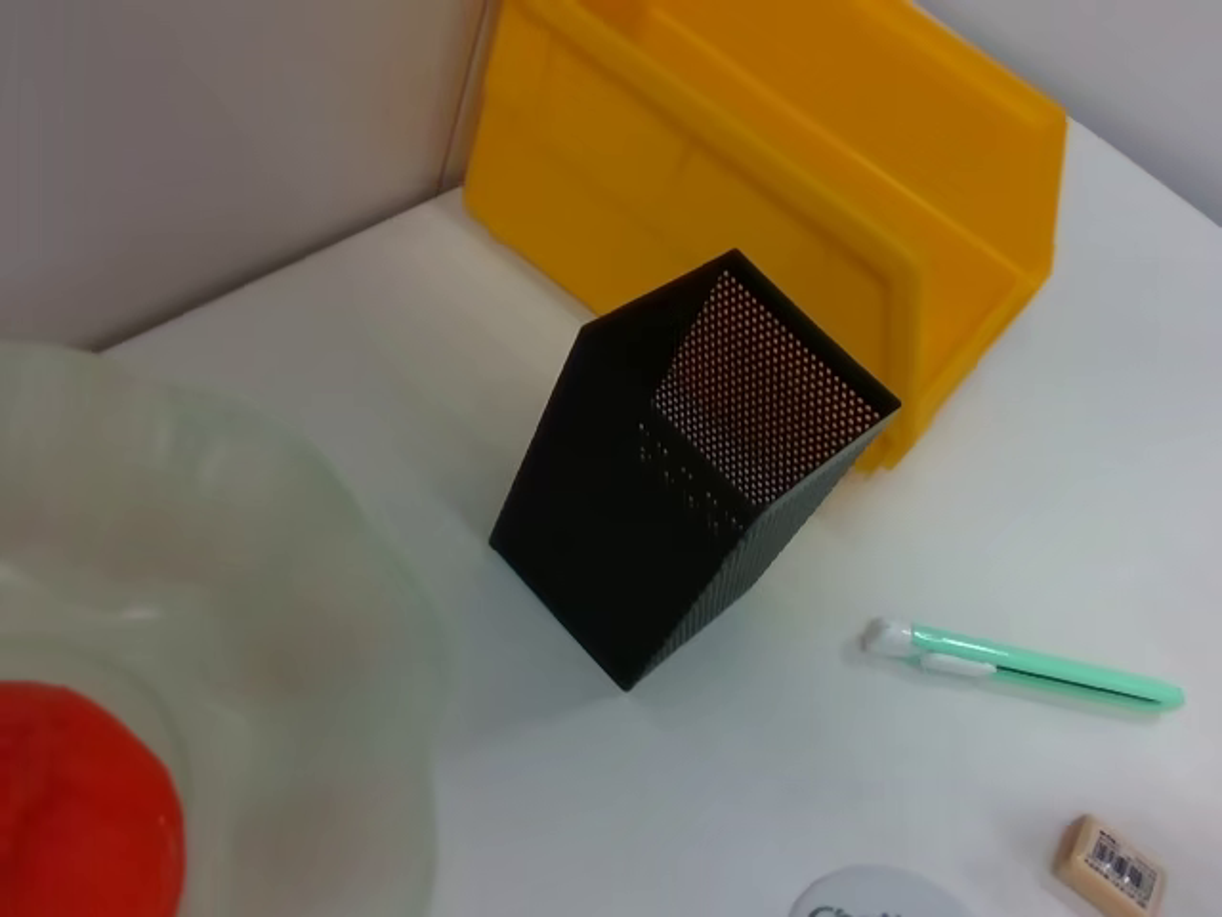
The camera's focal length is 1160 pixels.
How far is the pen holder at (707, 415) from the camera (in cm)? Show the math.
Actual span ≈ 12.7 cm
Edge pixels: (537, 595), (800, 313)
Apparent span = √((800 − 537)² + (595 − 313)²) = 386 px
Depth = focal length × actual span / apparent span = 1160 × 12.7 / 386 = 38.2 cm
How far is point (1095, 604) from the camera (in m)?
0.473
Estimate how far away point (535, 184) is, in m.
0.458
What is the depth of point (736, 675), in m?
0.401
